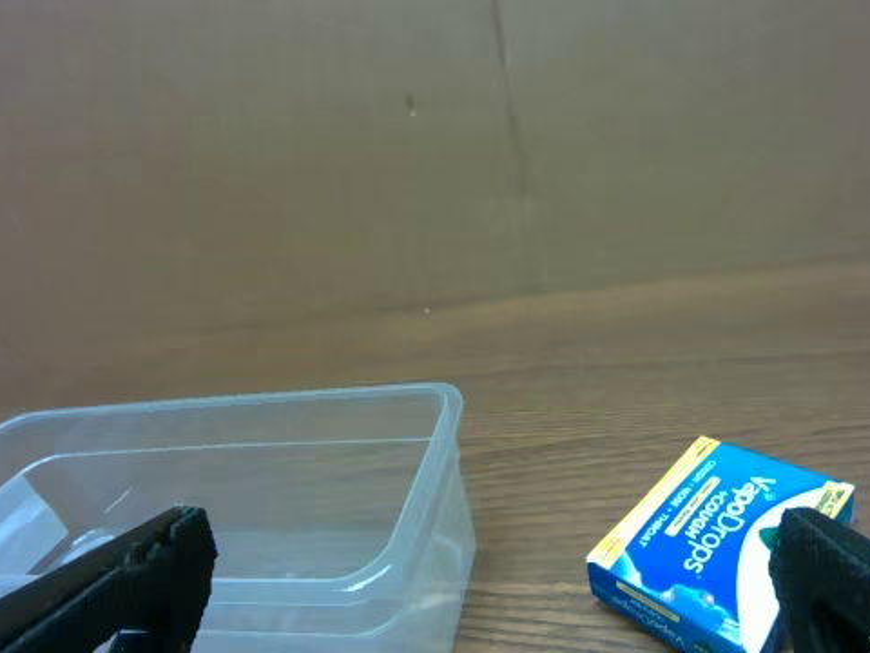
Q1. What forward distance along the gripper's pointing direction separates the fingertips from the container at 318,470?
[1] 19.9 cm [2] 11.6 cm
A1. [1]

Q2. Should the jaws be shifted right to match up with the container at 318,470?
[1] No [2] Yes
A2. [1]

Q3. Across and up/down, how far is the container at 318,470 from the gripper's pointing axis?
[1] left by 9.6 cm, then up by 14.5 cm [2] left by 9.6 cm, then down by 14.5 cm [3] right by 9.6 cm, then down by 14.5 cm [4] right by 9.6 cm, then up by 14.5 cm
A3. [2]

